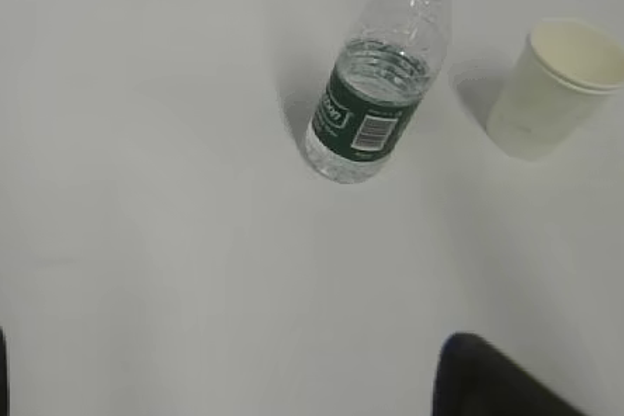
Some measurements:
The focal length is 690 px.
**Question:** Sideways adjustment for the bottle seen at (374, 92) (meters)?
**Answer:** I'd say 0.087 m to the right.

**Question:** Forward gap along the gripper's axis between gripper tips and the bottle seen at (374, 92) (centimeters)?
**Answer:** 28.9 cm.

